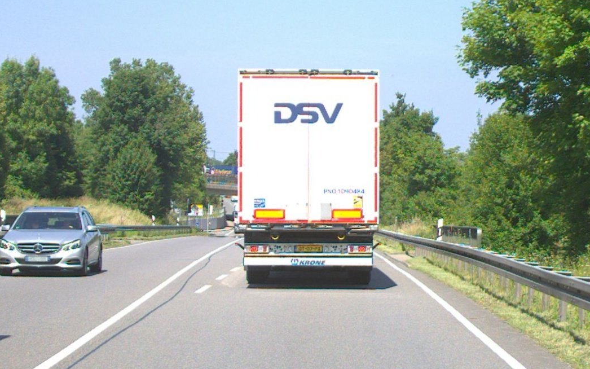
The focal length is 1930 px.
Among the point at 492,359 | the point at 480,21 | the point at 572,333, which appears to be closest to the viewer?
the point at 492,359

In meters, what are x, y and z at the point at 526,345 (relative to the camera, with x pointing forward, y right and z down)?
(21.22, 2.55, 1.76)

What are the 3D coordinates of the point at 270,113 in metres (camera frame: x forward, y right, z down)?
(34.23, -0.43, -1.25)

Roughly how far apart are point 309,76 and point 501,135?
43467 mm

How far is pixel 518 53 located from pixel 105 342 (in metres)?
33.2

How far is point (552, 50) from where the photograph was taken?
4742 cm

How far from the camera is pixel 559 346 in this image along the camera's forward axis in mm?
21250

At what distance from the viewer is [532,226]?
7411 centimetres

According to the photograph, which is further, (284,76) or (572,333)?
(284,76)

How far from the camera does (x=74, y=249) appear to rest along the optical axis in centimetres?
4121

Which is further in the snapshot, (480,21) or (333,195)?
(480,21)

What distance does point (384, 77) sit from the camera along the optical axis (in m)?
34.3

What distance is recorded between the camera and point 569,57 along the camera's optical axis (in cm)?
4770

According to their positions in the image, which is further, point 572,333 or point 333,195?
point 333,195

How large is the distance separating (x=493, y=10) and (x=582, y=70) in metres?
7.08

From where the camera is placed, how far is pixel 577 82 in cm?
4771

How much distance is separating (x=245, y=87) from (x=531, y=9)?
1925 cm

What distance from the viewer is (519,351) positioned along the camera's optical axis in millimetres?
20430

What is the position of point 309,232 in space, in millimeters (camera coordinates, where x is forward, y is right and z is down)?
(37719, 278, 936)

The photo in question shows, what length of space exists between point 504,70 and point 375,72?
21.0m

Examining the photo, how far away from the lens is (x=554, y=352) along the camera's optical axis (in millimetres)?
20326

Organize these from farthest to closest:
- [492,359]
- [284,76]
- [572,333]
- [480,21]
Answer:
[480,21] > [284,76] > [572,333] > [492,359]

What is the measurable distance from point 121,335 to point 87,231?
1995 centimetres
